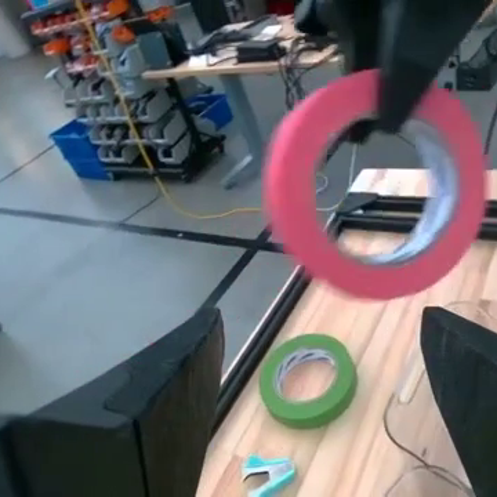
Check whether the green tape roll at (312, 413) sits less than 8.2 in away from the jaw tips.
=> no
